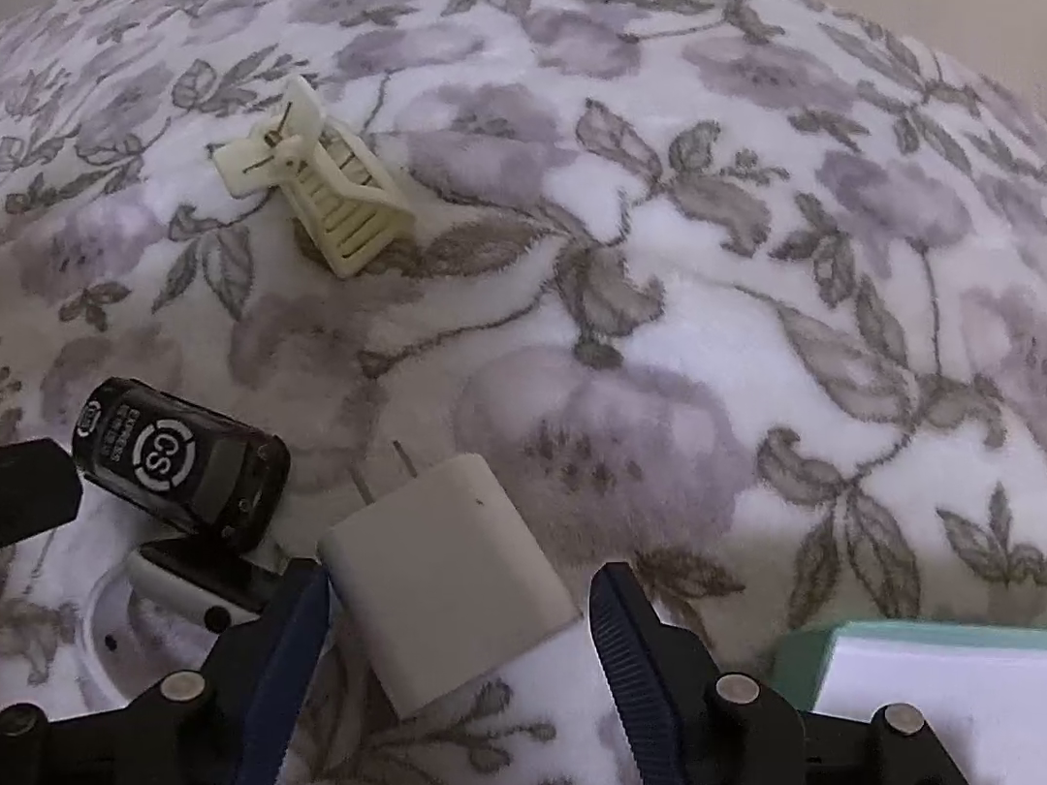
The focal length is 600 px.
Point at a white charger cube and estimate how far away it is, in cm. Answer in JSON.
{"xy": [445, 579], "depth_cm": 10.9}
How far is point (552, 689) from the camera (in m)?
0.125
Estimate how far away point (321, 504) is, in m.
0.150
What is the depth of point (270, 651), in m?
0.077
